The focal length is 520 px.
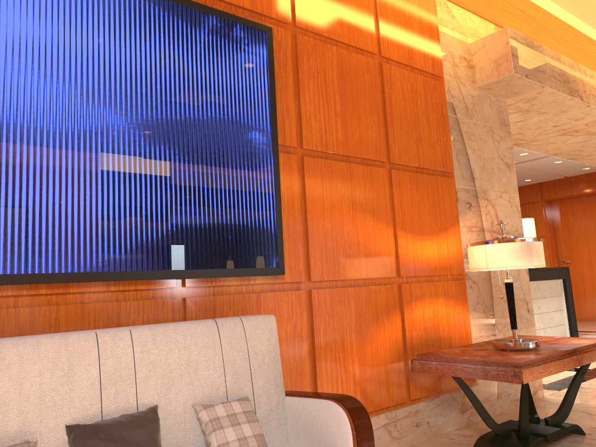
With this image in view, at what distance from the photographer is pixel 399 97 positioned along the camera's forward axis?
381cm

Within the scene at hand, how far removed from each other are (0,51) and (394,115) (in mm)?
2523

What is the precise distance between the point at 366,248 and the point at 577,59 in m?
4.52

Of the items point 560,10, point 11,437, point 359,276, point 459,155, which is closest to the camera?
point 11,437

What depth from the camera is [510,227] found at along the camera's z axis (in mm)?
4598

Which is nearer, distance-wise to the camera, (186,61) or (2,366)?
(2,366)

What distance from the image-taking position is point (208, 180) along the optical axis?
2619 mm

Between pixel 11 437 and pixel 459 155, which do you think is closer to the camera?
pixel 11 437

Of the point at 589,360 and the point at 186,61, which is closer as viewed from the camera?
the point at 186,61

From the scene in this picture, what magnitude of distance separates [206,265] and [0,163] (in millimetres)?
993

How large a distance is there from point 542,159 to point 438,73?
5.32m

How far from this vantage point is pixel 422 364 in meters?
3.13

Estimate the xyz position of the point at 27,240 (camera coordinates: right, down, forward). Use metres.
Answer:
(-1.08, 0.15, 2.05)

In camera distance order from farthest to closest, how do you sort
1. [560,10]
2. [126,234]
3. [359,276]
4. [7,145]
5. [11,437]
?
[560,10] > [359,276] > [126,234] > [7,145] > [11,437]

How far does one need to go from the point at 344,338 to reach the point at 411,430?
88cm

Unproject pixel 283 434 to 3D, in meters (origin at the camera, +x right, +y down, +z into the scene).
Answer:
(-0.06, 1.04, 2.32)

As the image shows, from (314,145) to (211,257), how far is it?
3.39 ft

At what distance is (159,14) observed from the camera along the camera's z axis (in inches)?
102

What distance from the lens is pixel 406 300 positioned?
350 cm

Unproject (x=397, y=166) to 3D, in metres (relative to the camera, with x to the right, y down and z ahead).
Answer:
(0.71, -0.26, 3.70)

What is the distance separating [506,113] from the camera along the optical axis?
4.90 m

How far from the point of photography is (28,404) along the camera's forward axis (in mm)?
1750

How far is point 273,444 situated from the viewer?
7.43ft
